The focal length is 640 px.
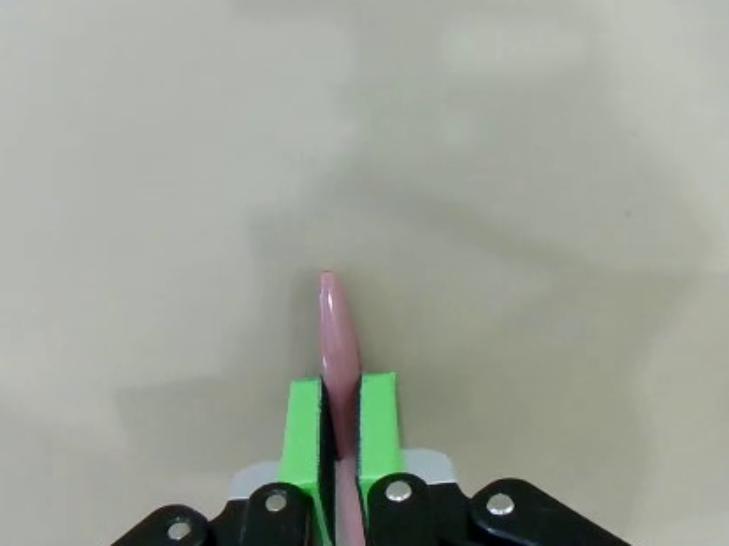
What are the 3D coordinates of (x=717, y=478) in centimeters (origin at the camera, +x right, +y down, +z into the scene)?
(11.1, 6.5, 17.2)

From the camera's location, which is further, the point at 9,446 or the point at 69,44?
the point at 9,446

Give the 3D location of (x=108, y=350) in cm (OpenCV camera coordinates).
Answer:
(-6.8, 2.1, 15.9)

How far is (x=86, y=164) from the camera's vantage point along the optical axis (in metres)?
0.146

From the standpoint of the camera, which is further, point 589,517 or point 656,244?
point 589,517

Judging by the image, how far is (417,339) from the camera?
158mm

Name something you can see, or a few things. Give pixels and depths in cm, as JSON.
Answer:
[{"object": "pen", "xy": [334, 336], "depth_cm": 15.2}]

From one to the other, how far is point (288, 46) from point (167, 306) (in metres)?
0.071

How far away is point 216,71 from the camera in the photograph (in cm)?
14.1

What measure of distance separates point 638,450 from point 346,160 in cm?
11.6

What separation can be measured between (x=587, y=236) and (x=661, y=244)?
0.070 ft

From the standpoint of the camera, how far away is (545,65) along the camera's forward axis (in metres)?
0.141

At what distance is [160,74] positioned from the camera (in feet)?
0.461

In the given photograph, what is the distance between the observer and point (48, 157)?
0.145 metres

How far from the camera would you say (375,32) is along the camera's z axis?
5.46 inches

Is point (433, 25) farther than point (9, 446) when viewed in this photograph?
No

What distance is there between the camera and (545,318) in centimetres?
15.7

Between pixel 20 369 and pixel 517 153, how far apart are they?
0.145 m
